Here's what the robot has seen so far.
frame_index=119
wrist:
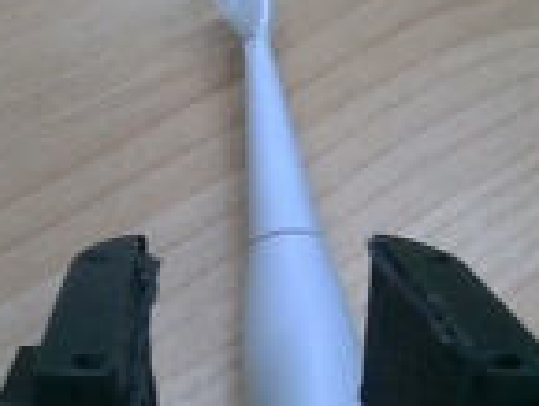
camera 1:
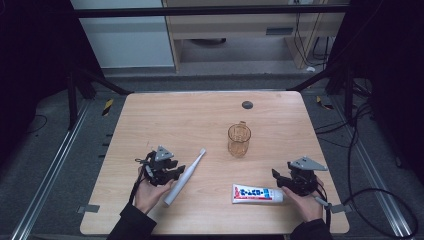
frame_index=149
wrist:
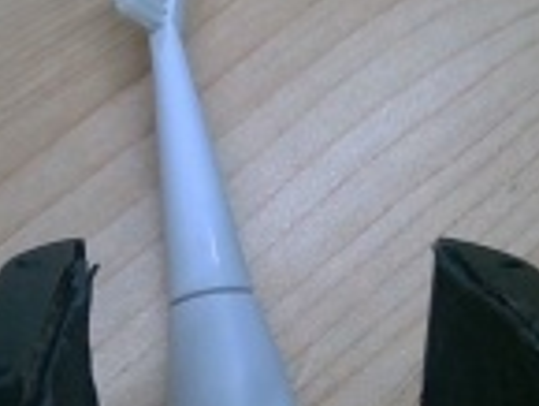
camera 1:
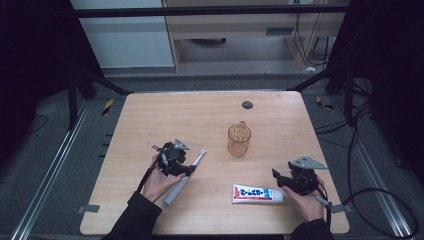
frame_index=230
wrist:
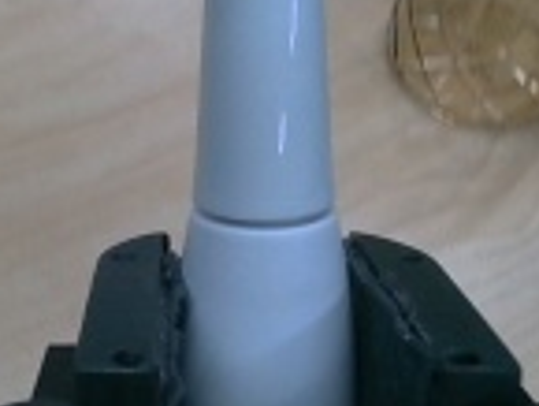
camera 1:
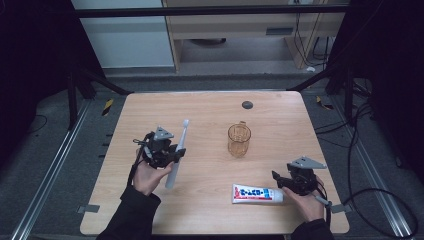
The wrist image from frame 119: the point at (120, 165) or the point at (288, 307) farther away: The point at (120, 165).
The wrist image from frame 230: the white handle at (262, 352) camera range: 8.7 centimeters.
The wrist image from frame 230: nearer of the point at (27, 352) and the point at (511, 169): The point at (27, 352).
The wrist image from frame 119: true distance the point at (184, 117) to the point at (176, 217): 2.9 centimeters.
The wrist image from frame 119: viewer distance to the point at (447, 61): 22.0 centimeters.
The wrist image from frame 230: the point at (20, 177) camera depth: 26.3 centimeters.
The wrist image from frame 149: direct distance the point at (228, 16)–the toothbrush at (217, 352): 7.9 centimeters.
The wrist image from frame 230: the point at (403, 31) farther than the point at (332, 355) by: 20.5 centimeters.
